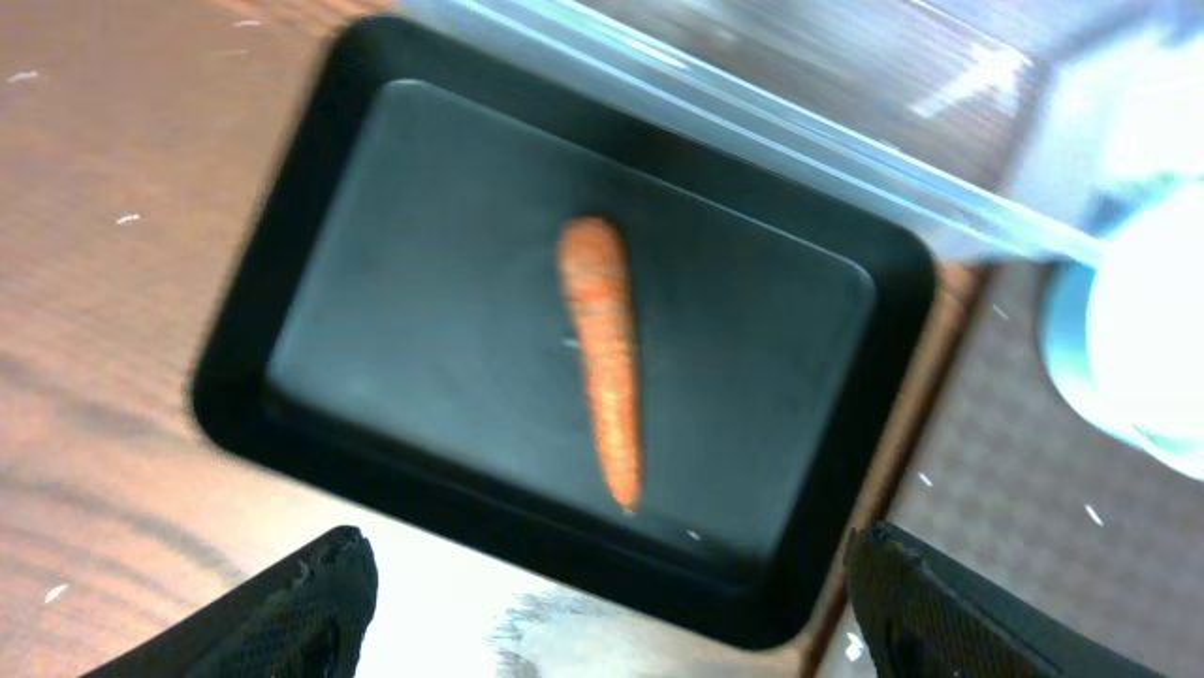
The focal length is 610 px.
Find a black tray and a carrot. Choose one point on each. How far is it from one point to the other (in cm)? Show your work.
Black tray: pixel (390, 370), depth ≈ 27.8 cm
Carrot: pixel (595, 281), depth ≈ 25.6 cm
Difference in the image plane ≈ 10.1 cm
Depth difference = 27.8 - 25.6 = 2.2 cm
Distance = sqrt(difference in the image plane^2 + depth difference^2) = sqrt(10.1^2 + 2.2^2) = 10.3 cm
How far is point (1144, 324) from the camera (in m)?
0.286
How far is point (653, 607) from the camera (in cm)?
25.6
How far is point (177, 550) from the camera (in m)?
0.277
